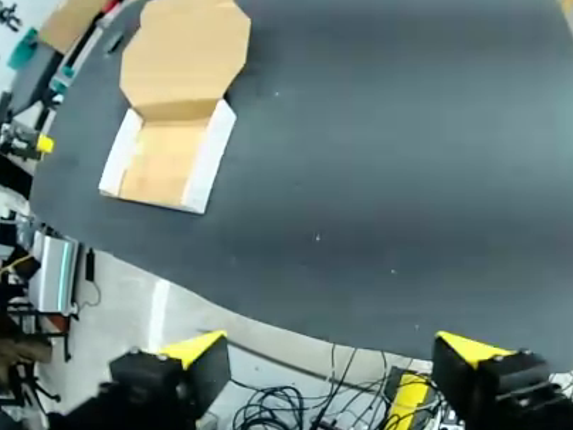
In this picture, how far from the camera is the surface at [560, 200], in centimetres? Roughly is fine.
It's about 23 centimetres away.
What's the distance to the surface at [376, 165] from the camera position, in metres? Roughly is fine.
The depth is 0.32 metres.
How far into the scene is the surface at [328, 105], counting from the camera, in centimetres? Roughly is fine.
The camera is 35 centimetres from the surface at [328, 105].
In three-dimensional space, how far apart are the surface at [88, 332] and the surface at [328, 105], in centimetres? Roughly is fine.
Around 187 centimetres.
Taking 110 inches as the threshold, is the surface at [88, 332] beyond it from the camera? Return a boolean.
false
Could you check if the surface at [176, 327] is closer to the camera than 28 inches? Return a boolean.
false
